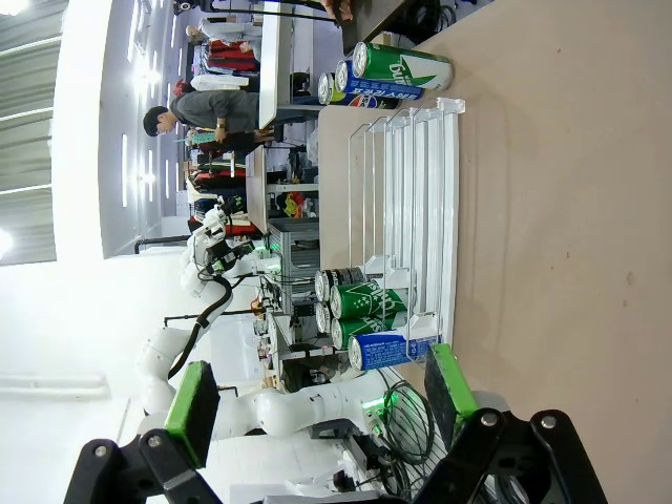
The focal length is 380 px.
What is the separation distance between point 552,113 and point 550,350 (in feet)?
0.814

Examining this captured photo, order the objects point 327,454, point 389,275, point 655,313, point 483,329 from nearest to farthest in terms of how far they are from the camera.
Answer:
point 655,313
point 483,329
point 389,275
point 327,454

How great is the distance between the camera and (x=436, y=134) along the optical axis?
527mm

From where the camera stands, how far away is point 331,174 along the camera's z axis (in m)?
1.025

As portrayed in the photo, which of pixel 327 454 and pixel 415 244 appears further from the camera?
pixel 327 454

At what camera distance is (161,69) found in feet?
15.818

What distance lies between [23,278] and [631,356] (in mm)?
4547

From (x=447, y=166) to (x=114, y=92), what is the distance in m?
4.243

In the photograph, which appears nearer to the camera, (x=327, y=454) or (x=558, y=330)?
(x=558, y=330)

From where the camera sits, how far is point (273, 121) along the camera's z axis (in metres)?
2.092

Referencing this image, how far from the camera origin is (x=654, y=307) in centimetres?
23.7

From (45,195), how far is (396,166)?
12.808 ft

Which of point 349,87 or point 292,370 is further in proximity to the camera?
point 292,370

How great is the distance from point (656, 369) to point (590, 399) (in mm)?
86

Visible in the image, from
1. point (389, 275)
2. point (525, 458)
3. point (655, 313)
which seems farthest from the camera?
point (389, 275)

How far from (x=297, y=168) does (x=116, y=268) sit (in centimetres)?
226.4

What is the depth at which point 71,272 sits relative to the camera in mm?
3291

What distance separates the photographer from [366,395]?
108.1cm

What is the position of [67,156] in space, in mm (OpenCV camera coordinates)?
(-2671, -1029, 3041)

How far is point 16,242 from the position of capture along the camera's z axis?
9.775ft

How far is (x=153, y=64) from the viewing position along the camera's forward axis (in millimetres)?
4486

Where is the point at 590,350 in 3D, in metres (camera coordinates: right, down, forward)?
(0.246, 0.087, 0.305)

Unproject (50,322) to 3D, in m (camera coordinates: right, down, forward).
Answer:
(-3.077, 0.673, 3.271)
